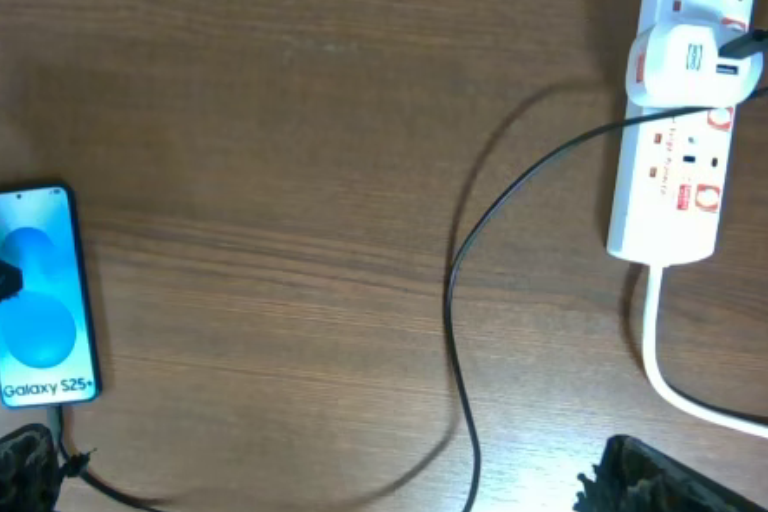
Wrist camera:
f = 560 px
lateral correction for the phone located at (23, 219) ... left
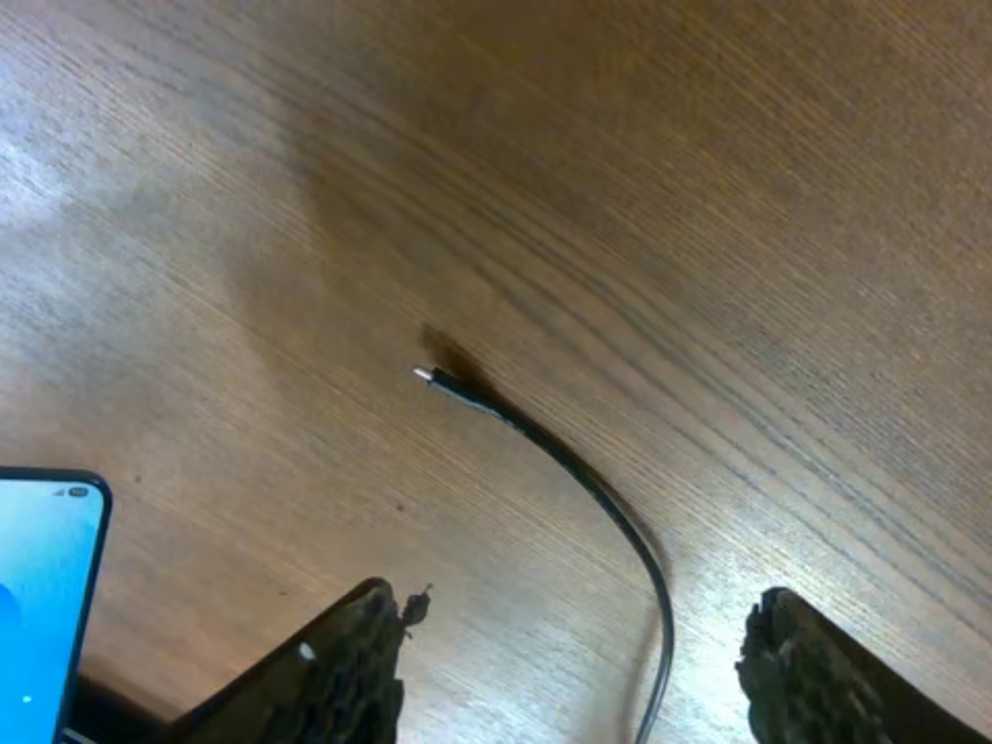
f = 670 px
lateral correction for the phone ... left
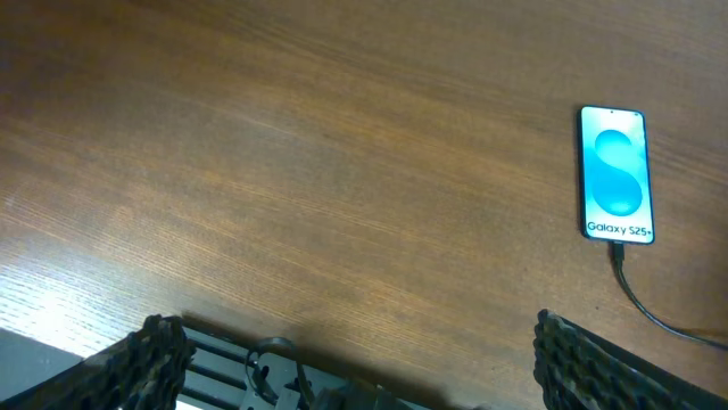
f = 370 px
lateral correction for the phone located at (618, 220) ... right
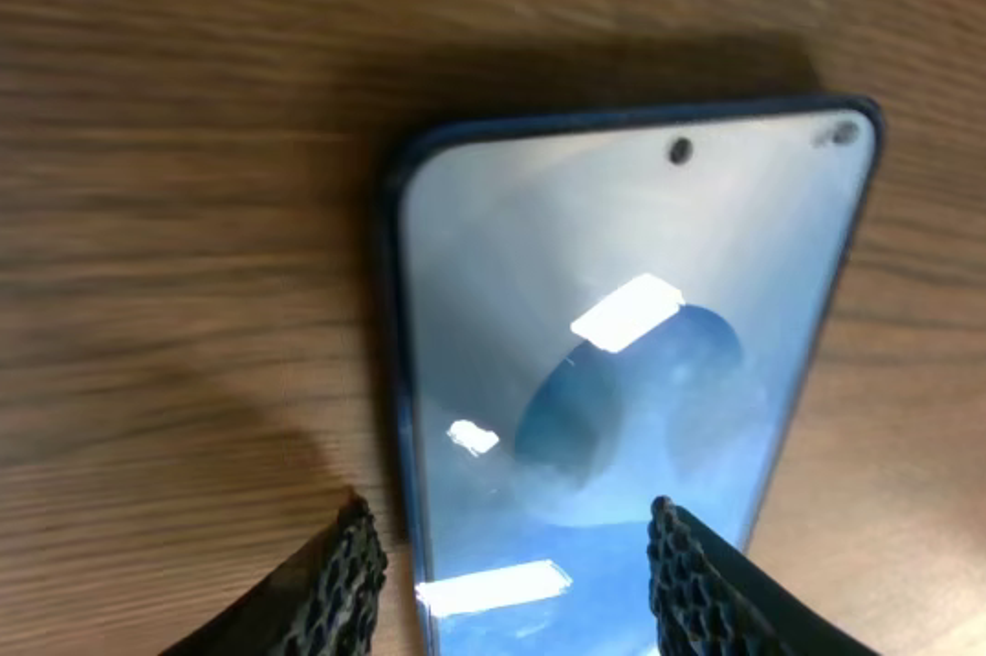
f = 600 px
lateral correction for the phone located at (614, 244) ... right
